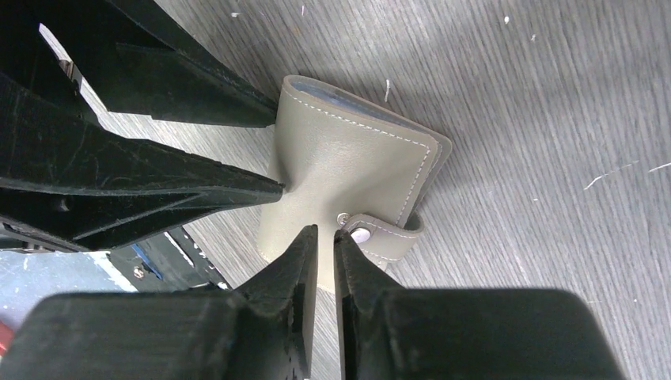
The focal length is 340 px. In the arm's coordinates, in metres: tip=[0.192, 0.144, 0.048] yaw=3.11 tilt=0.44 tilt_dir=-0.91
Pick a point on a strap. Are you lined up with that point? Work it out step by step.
Strap: pixel (392, 237)
Where the gripper would land: (332, 219)
Error right in the image ≈ 0.028 m
Error up in the image ≈ -0.004 m
Image right, in the arm's axes = (cos(yaw), sin(yaw)) = (cos(3.11), sin(3.11)) = (-1.000, 0.032)
Image up, in the arm's axes = (-sin(yaw), cos(yaw)) = (-0.032, -1.000)
Move = error right · image right + error up · image up = 0.028 · (-1.000, 0.032) + (-0.004) · (-0.032, -1.000) = (-0.028, 0.005) m
Target = tip + move = (0.192, 0.144) + (-0.028, 0.005) = (0.164, 0.149) m
Length of the move = √((-0.028)² + 0.005²) = 0.028 m
Lined up (within 0.02 m)? 0.028 ≥ 0.02, so no
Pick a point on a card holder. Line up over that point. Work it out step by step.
Card holder: pixel (348, 166)
Where the gripper would land: (332, 219)
Error right in the image ≈ 0.007 m
Error up in the image ≈ 0.029 m
Image right, in the arm's axes = (cos(yaw), sin(yaw)) = (cos(3.11), sin(3.11)) = (-1.000, 0.032)
Image up, in the arm's axes = (-sin(yaw), cos(yaw)) = (-0.032, -1.000)
Move = error right · image right + error up · image up = 0.007 · (-1.000, 0.032) + 0.029 · (-0.032, -1.000) = (-0.008, -0.029) m
Target = tip + move = (0.192, 0.144) + (-0.008, -0.029) = (0.184, 0.115) m
Length of the move = √((-0.008)² + (-0.029)²) = 0.030 m
Lined up to begin with (within 0.02 m)? 0.030 ≥ 0.02, so no
